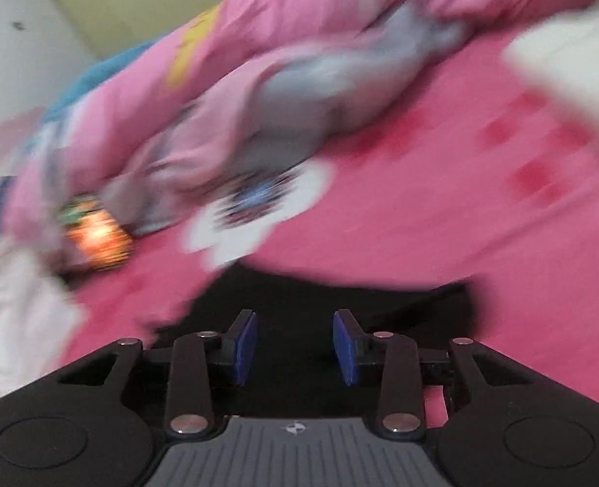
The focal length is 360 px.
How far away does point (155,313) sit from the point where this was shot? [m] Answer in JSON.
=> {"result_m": 0.439}
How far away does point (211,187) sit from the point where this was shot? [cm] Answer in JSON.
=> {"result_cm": 57.7}
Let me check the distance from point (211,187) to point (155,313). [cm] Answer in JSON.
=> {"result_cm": 23.2}
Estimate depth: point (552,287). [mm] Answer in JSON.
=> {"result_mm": 193}
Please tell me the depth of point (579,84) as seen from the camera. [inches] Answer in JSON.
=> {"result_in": 9.2}
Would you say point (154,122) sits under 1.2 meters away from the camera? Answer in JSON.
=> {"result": true}
